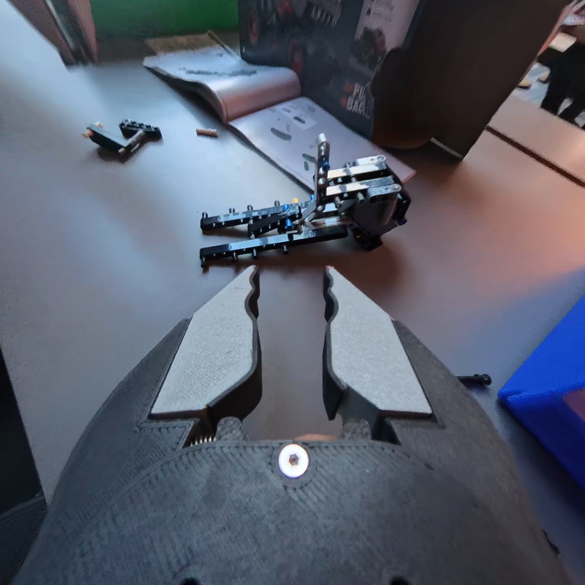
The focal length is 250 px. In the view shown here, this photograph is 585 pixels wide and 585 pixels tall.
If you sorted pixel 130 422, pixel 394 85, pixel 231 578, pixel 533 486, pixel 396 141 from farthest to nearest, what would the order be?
pixel 396 141 > pixel 394 85 > pixel 533 486 > pixel 130 422 > pixel 231 578

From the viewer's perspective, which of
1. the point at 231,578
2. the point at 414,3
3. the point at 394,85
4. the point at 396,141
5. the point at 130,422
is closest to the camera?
the point at 231,578

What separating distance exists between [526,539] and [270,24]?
0.474 metres

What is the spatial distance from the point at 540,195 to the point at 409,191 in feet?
0.566

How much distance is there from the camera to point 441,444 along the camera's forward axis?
56 millimetres

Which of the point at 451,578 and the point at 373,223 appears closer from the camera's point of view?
the point at 451,578

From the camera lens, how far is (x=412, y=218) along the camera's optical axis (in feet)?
0.823

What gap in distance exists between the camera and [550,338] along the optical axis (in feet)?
0.612

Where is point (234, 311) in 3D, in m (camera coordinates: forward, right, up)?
(0.097, -0.023, -0.008)

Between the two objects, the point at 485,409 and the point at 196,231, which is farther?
the point at 196,231

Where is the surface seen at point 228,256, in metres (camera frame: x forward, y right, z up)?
(0.196, -0.051, 0.029)

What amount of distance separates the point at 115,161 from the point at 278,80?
22.1 cm

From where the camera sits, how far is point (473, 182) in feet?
0.960

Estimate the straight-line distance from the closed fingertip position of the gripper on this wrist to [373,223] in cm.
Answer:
9.2

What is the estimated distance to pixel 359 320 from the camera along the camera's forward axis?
94 mm

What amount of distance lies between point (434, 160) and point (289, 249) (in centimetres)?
24.0

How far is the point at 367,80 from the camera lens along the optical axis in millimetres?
268

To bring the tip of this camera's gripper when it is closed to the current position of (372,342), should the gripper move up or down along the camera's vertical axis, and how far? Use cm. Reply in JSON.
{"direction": "down", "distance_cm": 3.1}

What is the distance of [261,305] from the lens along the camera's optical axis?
184 millimetres

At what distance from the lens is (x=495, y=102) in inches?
9.90

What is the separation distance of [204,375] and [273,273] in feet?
0.439

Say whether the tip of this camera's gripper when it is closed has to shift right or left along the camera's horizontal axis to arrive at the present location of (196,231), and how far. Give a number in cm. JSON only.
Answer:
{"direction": "left", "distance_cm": 8.1}

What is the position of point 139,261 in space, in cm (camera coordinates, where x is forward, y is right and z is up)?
(19.0, -11.8, 2.4)

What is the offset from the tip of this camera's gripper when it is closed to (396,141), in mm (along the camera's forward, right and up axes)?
(145, 127, 169)

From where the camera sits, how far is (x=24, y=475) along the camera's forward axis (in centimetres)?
12.5

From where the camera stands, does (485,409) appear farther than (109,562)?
Yes

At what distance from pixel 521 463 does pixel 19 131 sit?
1.641ft
